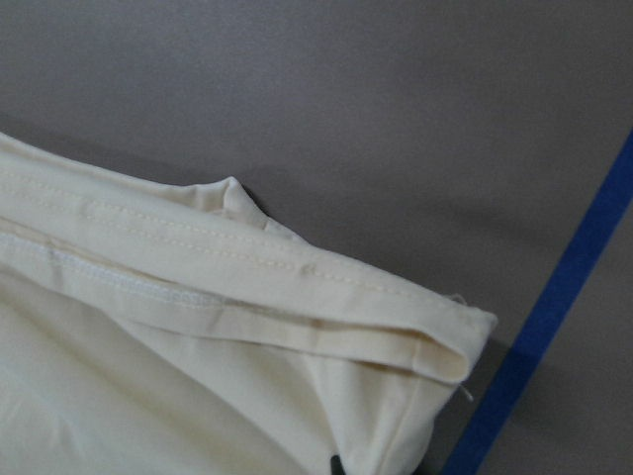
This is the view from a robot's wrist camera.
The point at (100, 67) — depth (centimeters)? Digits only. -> 19.4
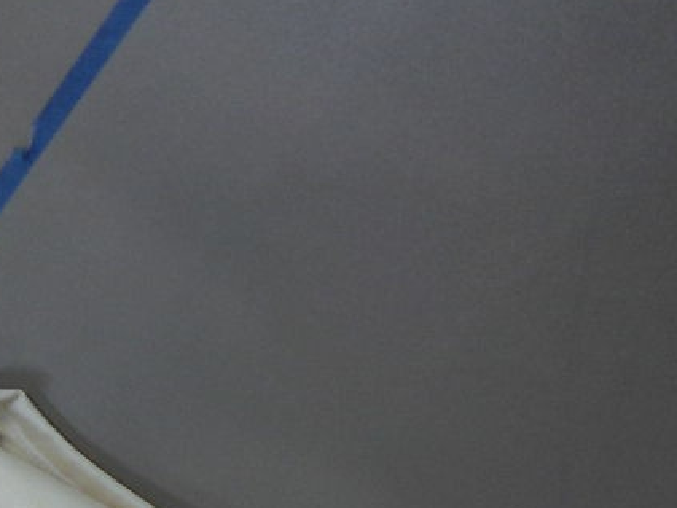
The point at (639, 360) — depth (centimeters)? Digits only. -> 20.0
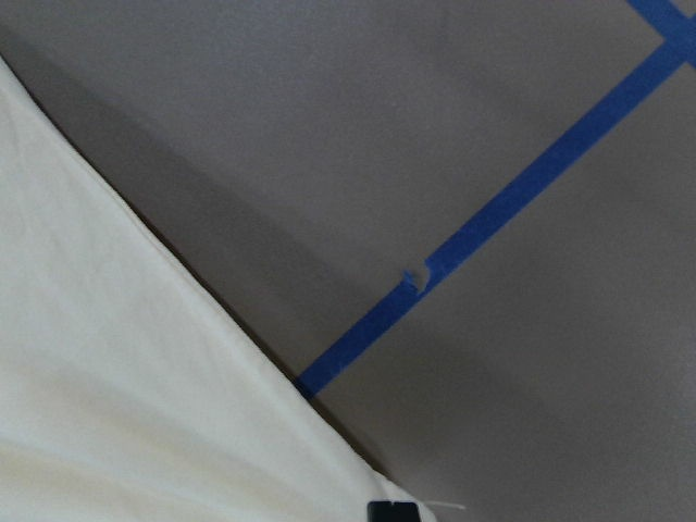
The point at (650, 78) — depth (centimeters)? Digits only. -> 17.8
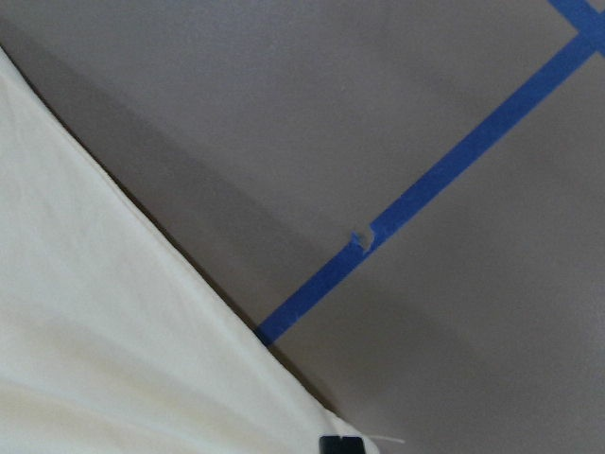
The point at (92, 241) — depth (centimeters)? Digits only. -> 20.8
